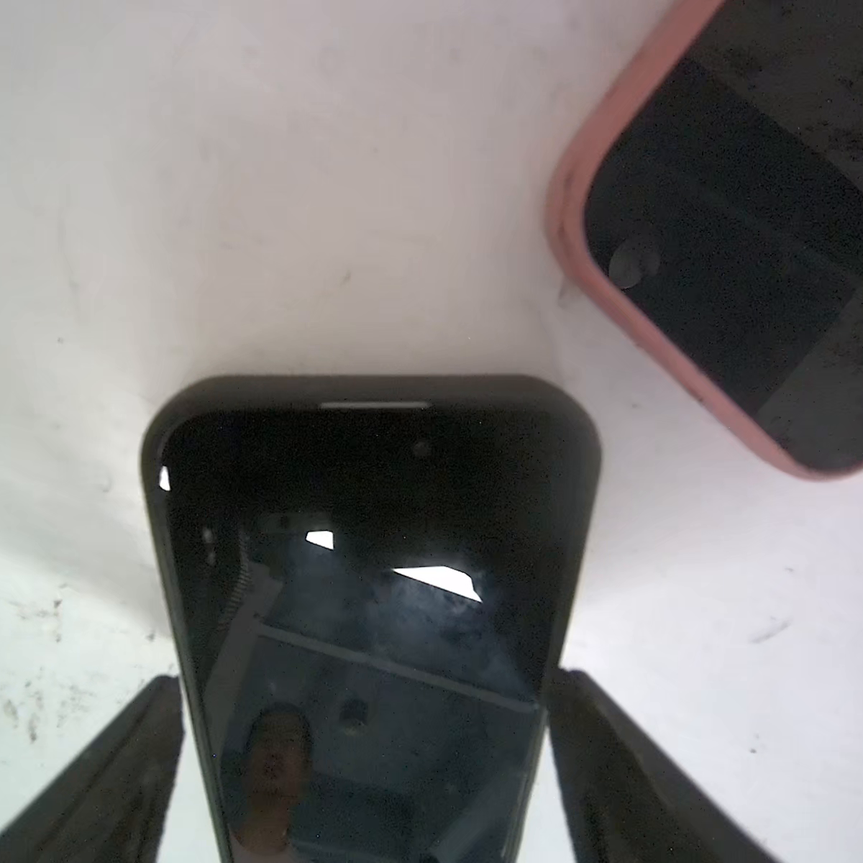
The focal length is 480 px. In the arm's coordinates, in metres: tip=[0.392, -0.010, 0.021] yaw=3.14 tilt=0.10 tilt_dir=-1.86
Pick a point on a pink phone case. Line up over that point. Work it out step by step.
Pink phone case: pixel (664, 49)
Where the gripper would land: (370, 682)
Offset right in the picture ≈ 0.036 m
Offset up in the picture ≈ 0.100 m
Picture right, in the arm's axes = (cos(yaw), sin(yaw)) = (cos(3.14), sin(3.14)) = (-1.000, 0.002)
Picture up, in the arm's axes = (-sin(yaw), cos(yaw)) = (-0.002, -1.000)
Move = offset right * picture right + offset up * picture up = 0.036 * (-1.000, 0.002) + 0.100 * (-0.002, -1.000) = (-0.036, -0.100) m
Target = tip + move = (0.392, -0.010) + (-0.036, -0.100) = (0.356, -0.110) m
Length of the move = sqrt((-0.036)^2 + (-0.100)^2) = 0.106 m
Lined up before moving (within 0.02 m)? 0.106 >= 0.02, so no
